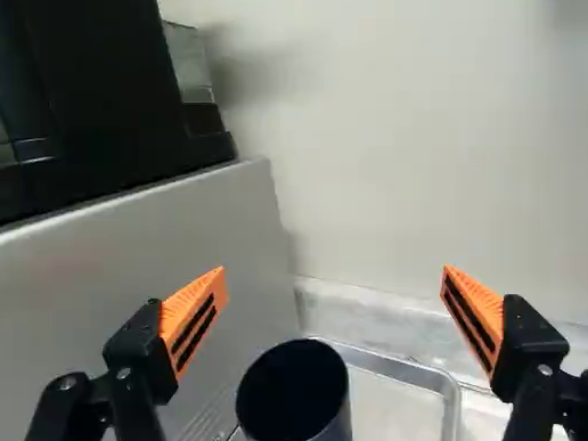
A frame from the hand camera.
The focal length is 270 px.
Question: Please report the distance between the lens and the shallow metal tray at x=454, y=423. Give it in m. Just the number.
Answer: 0.29

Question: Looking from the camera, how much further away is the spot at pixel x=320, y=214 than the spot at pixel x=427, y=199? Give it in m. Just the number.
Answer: 0.10

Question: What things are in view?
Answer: Dark-mouthed cylinder, metal tray, grey panel, black object, pale wall, gripper fingers

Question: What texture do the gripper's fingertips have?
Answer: Fine ridges, with dark slots along the edge

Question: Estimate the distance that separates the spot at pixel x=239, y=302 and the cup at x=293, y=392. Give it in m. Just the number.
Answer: 0.11

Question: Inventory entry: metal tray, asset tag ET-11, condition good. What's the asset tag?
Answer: The asset tag is ET-11.

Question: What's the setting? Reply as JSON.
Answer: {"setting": "indoors, a corner beside a plain pale wall"}

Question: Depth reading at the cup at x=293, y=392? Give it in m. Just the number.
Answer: 0.27

